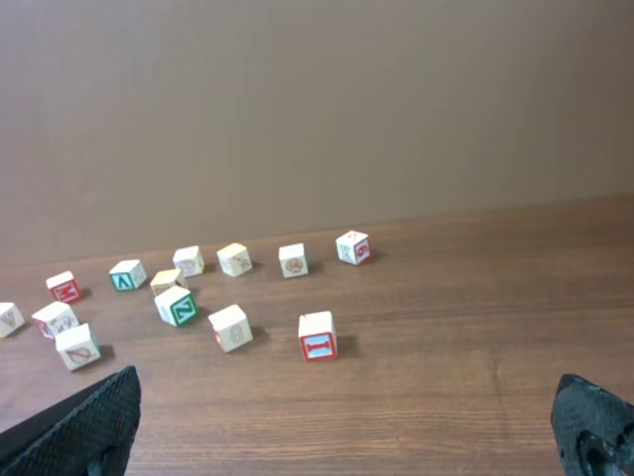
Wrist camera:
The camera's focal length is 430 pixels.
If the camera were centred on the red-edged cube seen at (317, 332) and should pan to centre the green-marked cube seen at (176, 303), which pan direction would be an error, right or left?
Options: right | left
right

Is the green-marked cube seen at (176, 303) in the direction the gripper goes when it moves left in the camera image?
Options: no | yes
yes

